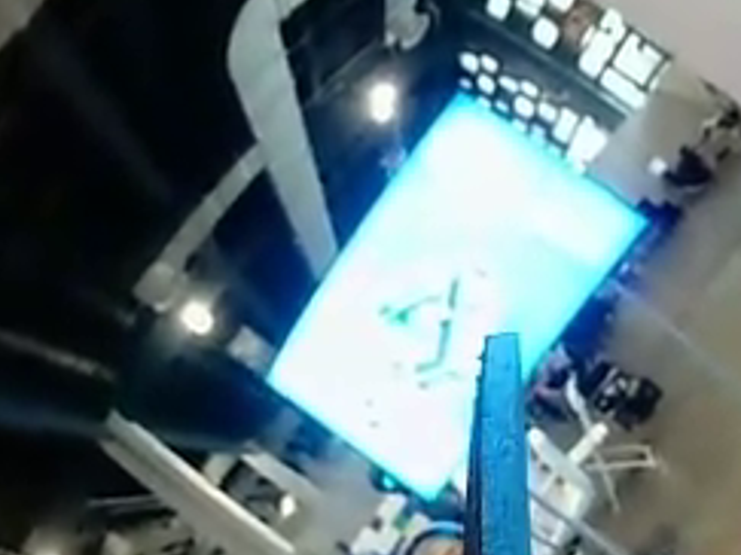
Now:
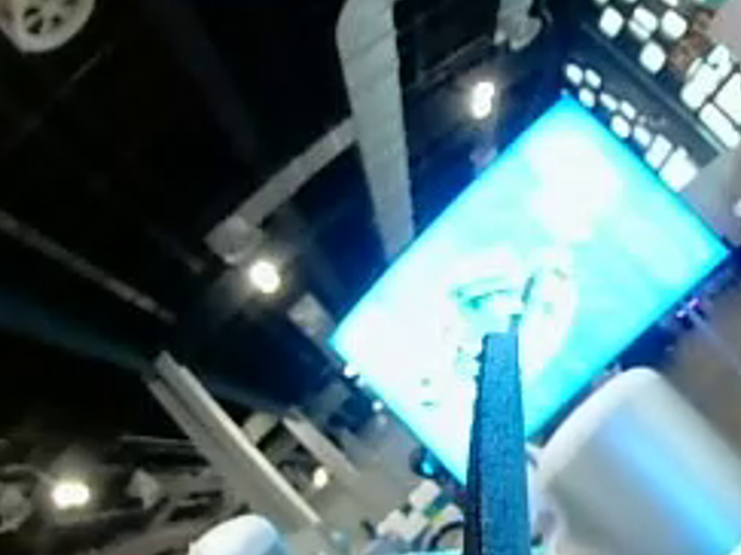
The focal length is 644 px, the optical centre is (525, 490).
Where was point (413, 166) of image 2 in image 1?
[324, 182]
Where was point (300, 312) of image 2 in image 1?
[239, 346]
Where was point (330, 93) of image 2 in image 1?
[232, 123]
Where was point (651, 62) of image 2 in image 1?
[544, 38]
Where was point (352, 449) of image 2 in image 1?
[313, 472]
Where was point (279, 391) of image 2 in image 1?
[231, 429]
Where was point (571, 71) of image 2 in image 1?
[467, 60]
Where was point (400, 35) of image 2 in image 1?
[292, 53]
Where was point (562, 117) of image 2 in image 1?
[464, 108]
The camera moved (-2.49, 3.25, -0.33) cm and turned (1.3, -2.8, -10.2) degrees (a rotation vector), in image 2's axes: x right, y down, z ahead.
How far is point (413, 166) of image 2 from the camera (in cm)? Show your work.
Match in image 1: (324, 182)
Lens distortion: too large to triangulate
Estimated depth ≈ 632.6 cm
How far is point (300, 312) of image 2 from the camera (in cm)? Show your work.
Match in image 1: (239, 346)
Lens distortion: too large to triangulate
Estimated depth ≈ 652.5 cm
